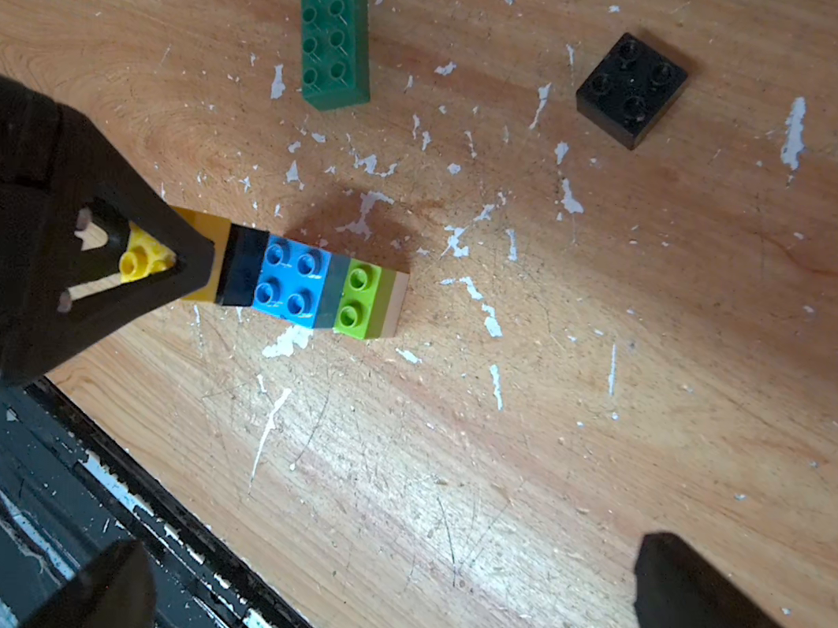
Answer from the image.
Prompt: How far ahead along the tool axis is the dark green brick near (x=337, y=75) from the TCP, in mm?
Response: Something like 224 mm.

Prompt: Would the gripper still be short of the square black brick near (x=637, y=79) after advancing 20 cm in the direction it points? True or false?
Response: False.

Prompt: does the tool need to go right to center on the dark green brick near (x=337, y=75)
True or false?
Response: False.

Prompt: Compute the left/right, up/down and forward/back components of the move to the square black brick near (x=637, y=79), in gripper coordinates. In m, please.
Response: You'd move 0.101 m to the right, 0.053 m up and 0.169 m forward.

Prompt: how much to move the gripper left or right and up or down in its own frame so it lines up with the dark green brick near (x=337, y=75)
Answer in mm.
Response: In the gripper's frame, pointing the fingers straight at the dark green brick near (x=337, y=75) calls for a shift of 31 mm to the left and 46 mm up.

